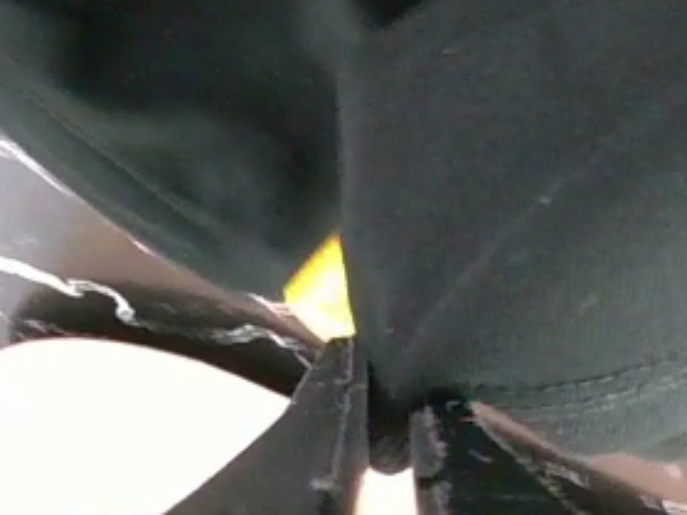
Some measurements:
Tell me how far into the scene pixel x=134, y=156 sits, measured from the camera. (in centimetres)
Depth: 19.1 cm.

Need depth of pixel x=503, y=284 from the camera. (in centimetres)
Around 13.5 cm.

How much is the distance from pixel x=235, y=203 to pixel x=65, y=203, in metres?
Around 0.150 m, point to point.

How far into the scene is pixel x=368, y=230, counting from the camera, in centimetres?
14.5 cm.

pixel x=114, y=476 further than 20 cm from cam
Yep

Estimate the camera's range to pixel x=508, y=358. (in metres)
Maybe 0.140 m.

